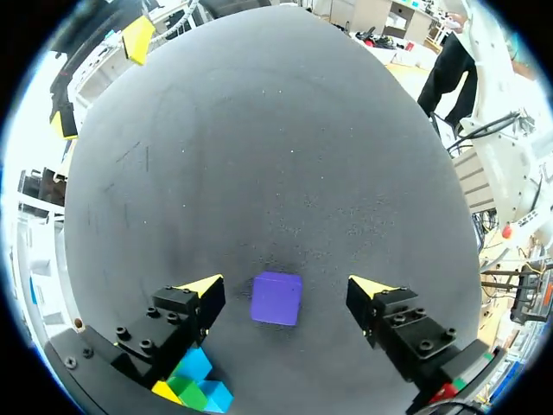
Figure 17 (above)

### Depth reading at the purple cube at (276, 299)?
roughly 10.6 cm

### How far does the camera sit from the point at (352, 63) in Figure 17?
roughly 17.6 cm

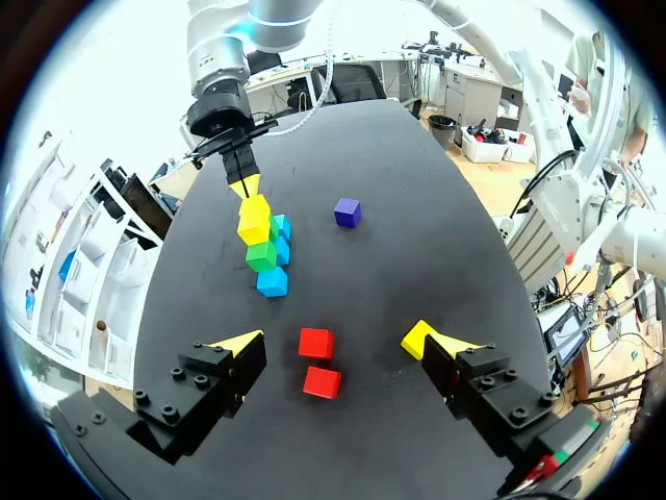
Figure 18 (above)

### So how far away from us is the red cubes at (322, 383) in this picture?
roughly 19.2 cm

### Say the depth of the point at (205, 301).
roughly 29.6 cm

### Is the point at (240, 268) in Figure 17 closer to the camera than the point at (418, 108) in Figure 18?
yes

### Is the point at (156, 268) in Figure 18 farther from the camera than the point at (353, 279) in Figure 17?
yes

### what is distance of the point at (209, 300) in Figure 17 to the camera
roughly 8.5 cm

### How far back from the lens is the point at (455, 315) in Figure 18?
roughly 23.7 cm

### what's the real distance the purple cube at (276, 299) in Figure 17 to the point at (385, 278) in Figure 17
roughly 9.6 cm

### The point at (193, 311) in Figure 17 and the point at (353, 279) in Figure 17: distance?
roughly 8.9 cm

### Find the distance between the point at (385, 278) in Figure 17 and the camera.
roughly 13.2 cm

